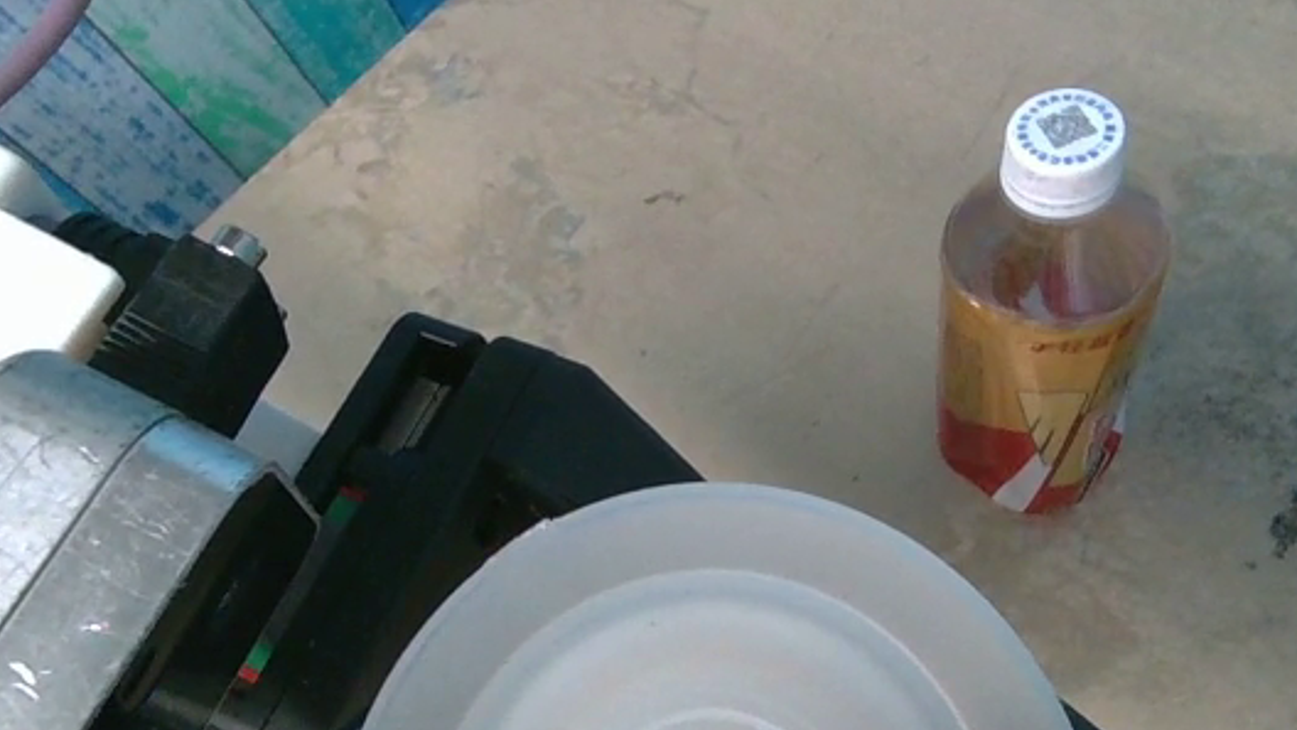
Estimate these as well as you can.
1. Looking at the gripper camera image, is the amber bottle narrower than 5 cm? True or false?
False
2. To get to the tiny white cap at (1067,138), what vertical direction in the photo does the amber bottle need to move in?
Up
